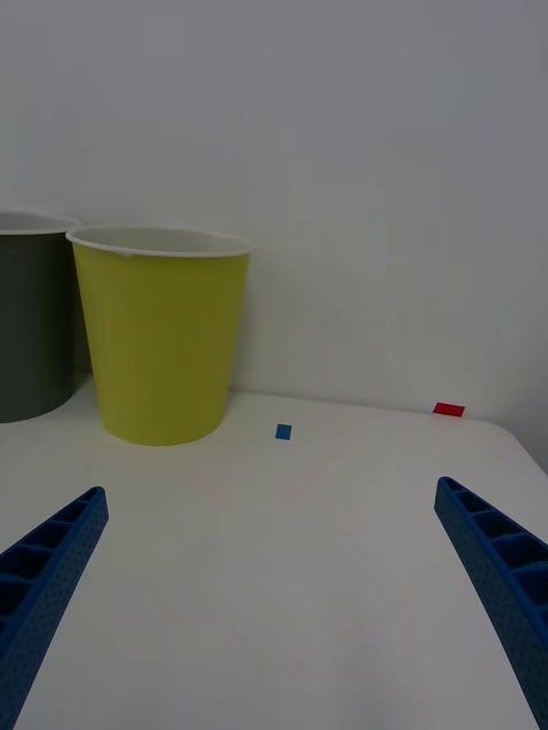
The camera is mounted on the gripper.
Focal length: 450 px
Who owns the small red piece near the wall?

I can't tell who owns it from a photo.

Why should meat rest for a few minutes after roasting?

Resting helps the meat keep its juices when it is cut.

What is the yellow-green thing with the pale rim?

An open bin or cup-shaped container

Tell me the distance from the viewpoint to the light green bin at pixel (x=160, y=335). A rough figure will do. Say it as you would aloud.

forty-seven centimetres

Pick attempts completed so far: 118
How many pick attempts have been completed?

118 pick attempts

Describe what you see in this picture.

A yellow-green container and a dark gray one stand on a white surface by a pale wall, with a small blue square and a small red piece to their right and two blue gripper fingers in front.

